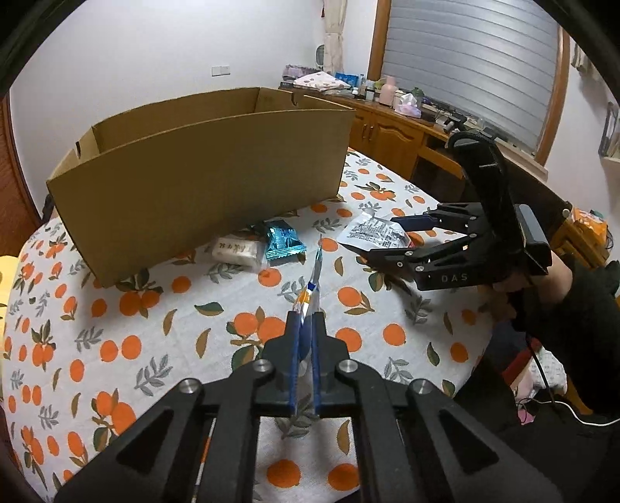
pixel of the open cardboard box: (202, 178)
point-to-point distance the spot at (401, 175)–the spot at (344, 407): 148 centimeters
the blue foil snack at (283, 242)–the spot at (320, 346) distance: 14 centimeters
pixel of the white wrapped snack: (236, 250)
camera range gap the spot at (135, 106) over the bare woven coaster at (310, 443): not in the image
